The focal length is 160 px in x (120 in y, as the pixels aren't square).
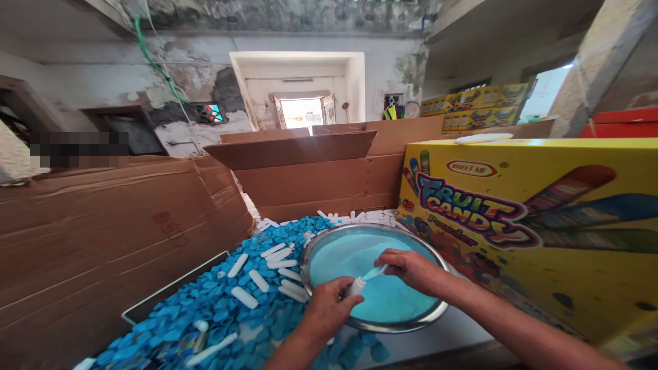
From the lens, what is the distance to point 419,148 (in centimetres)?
52.9

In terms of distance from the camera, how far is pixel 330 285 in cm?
27.5

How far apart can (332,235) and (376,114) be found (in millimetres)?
3223

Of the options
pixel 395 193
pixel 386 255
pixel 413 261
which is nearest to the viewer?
pixel 413 261

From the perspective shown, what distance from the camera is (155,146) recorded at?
11.388 ft

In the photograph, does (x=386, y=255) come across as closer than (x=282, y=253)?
Yes

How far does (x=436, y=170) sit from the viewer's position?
0.48 m

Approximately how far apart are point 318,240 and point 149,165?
523mm

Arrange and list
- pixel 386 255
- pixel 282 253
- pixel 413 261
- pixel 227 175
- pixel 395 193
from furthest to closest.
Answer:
1. pixel 395 193
2. pixel 227 175
3. pixel 282 253
4. pixel 386 255
5. pixel 413 261

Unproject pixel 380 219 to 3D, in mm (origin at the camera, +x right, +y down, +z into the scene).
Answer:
(269, 212, 765)

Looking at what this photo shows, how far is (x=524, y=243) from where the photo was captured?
0.31 metres

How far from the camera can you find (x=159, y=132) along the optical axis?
2738 mm

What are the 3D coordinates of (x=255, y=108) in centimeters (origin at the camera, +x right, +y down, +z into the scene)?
(-142.9, -214.4, 340.1)

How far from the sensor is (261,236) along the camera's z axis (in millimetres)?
643

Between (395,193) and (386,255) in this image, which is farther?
(395,193)

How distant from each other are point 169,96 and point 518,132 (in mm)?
3668

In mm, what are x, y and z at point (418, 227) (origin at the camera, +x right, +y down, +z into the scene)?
(359, 208, 612)

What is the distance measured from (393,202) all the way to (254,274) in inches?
26.77

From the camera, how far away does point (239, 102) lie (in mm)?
2573

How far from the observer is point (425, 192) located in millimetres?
533

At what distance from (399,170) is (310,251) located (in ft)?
1.73

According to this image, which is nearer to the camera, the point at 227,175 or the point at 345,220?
the point at 227,175

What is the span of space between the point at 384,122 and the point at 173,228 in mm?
744
